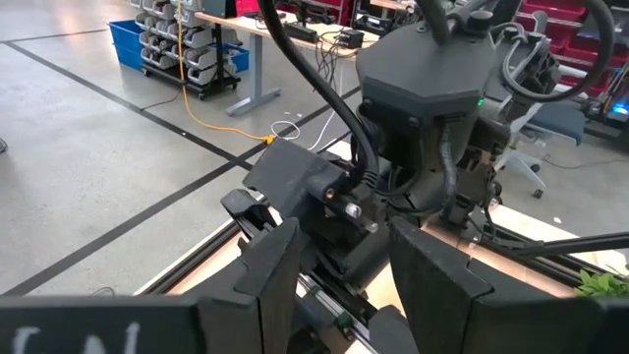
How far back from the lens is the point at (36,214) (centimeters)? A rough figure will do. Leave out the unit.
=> 173
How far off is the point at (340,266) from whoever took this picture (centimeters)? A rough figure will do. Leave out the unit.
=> 18
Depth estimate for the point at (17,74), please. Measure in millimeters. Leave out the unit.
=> 3039
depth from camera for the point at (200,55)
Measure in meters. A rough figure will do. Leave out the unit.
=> 2.92
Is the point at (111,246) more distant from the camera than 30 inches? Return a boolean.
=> true
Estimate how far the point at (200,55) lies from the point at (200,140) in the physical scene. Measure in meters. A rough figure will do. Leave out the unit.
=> 0.93
